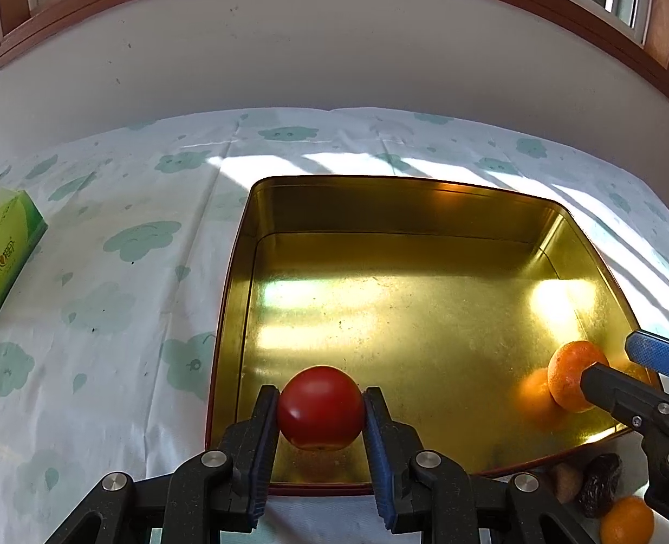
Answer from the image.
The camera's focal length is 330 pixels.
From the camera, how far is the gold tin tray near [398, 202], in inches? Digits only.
8.7
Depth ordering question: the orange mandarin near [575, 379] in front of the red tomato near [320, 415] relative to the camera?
No
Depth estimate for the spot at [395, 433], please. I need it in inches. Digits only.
3.3
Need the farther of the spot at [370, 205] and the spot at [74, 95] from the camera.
spot at [74, 95]
